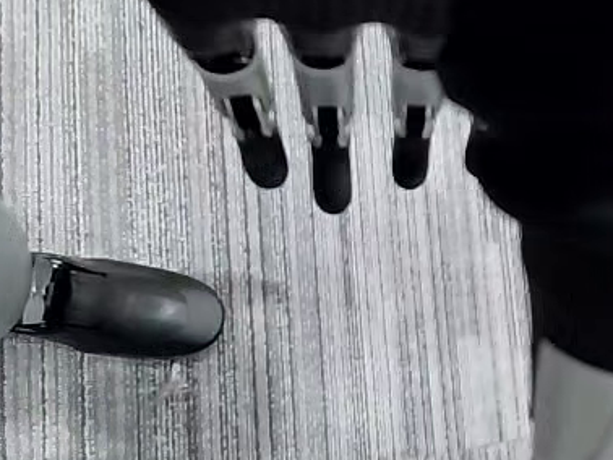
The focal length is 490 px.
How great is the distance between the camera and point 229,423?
40.4 centimetres

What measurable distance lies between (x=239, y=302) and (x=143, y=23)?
9.88 inches

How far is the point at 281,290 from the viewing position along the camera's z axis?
43.9cm

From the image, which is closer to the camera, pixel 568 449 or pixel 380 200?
pixel 568 449

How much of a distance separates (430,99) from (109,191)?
34.7cm

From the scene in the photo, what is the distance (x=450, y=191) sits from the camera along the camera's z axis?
0.50 m

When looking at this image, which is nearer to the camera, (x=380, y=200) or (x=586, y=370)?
(x=586, y=370)

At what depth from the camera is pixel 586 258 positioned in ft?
0.16

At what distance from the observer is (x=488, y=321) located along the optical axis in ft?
1.58

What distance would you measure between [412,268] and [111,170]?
0.28 m

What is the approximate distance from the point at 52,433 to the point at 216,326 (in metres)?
0.14

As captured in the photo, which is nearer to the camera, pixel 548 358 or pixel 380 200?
pixel 548 358

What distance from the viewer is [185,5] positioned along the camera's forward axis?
0.273 feet

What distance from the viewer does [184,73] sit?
459 mm

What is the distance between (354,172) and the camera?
0.48 metres

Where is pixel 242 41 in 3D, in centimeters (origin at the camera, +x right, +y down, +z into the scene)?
(-1.4, -4.3, 12.1)

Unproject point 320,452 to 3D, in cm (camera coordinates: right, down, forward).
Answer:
(1.2, 19.6, 41.4)

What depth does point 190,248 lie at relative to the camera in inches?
16.84

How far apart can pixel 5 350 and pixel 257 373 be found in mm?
180

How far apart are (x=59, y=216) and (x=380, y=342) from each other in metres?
0.28

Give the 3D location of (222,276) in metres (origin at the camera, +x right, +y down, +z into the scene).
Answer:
(-0.069, 0.040, 0.429)
